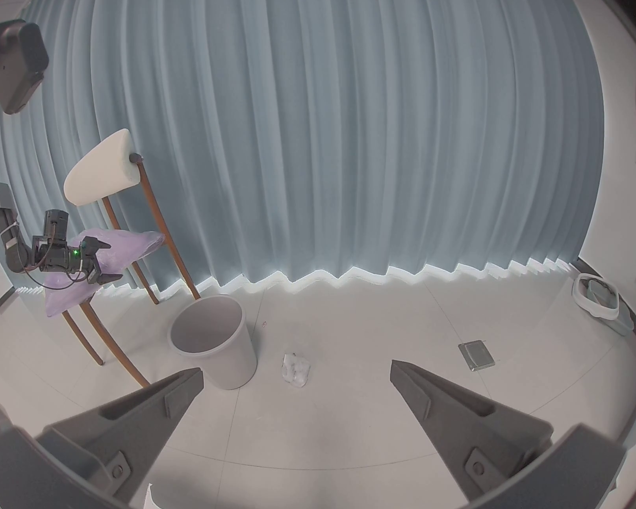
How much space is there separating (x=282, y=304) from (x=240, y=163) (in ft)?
2.004

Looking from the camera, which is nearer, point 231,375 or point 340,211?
point 231,375

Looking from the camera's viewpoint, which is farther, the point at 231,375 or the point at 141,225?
the point at 141,225

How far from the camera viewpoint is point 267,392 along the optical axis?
50.9 cm

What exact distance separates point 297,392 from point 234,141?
2.925 feet

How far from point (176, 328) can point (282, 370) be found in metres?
0.351

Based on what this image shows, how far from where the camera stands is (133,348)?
0.566 m

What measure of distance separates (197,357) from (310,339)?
1.318 feet

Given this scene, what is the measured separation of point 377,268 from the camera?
0.984 meters

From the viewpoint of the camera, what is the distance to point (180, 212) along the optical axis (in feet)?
2.563

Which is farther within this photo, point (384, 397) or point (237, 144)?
point (237, 144)

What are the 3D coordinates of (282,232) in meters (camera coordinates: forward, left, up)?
(0.875, 0.152, 0.097)

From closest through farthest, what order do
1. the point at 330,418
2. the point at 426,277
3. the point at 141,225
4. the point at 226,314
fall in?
the point at 330,418 < the point at 226,314 < the point at 141,225 < the point at 426,277

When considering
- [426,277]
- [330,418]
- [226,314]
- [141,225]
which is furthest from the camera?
[426,277]

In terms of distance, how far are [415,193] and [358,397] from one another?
790 mm

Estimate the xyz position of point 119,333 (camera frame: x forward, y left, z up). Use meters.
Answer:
(0.615, 0.884, -0.342)

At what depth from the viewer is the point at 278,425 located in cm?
42.4

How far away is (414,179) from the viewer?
0.785m

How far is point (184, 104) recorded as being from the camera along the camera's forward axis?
0.598 m

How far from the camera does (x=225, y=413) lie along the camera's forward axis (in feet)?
1.418

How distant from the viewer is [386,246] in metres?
0.932

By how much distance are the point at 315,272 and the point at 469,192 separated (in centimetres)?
84.2

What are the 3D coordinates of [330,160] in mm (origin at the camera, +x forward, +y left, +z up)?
(743, -50, 354)
